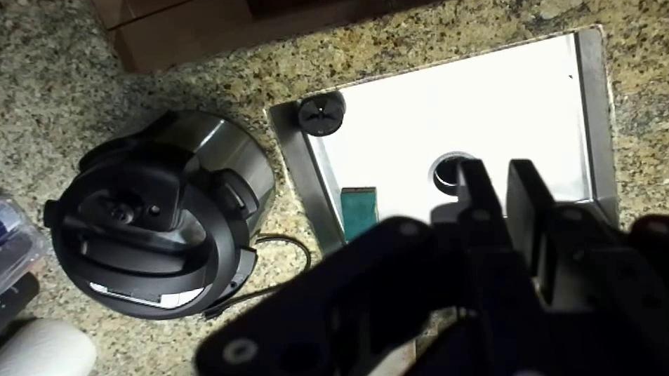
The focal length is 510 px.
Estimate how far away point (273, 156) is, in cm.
83.6
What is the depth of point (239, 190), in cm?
66.7
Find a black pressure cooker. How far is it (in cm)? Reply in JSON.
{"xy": [153, 219], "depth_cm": 59.3}
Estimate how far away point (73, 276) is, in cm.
62.4
